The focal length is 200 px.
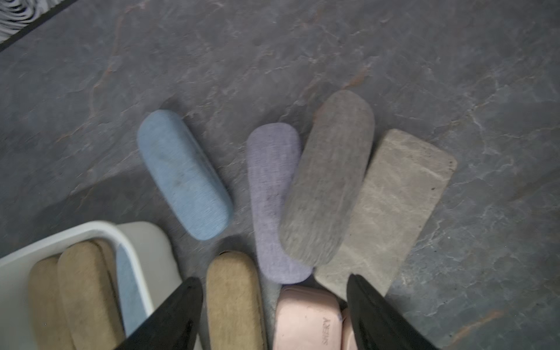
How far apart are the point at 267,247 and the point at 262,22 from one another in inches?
10.04

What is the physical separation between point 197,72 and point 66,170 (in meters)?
0.25

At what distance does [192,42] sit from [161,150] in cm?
14.7

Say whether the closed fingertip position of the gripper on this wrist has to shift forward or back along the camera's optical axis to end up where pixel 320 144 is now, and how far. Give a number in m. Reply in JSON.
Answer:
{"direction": "forward", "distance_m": 0.084}

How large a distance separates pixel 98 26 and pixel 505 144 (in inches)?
21.26

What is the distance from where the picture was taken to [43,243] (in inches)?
8.20

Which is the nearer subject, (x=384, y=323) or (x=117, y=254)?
(x=384, y=323)

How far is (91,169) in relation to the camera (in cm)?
29.1

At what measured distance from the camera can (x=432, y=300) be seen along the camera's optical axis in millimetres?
207

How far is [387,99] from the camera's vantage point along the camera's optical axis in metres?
0.22

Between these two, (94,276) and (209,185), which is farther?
(94,276)

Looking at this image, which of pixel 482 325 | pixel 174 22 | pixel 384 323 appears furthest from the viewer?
pixel 174 22

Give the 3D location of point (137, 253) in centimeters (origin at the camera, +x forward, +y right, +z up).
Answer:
(19.7, -13.8, -7.4)

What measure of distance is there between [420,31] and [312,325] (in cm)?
31.6

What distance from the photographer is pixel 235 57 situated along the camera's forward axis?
0.833 ft

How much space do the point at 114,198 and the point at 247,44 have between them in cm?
27.2

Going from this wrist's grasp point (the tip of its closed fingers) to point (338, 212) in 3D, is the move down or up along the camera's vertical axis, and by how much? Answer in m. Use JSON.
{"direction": "up", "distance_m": 0.021}

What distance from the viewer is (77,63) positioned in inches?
11.84

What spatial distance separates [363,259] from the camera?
188 mm

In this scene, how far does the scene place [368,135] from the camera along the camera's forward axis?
0.622 ft

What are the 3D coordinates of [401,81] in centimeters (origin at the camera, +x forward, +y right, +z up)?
(21.8, 14.1, 9.6)

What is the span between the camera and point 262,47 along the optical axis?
24.8cm

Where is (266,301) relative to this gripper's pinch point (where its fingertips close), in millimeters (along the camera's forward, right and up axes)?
(144, -11, -94)

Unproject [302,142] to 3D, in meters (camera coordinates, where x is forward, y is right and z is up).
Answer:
(0.235, 0.033, 0.036)

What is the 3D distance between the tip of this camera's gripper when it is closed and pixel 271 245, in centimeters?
11.2

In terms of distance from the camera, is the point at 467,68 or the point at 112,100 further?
the point at 112,100

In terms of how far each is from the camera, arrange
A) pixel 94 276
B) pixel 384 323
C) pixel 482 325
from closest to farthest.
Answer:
pixel 384 323, pixel 482 325, pixel 94 276
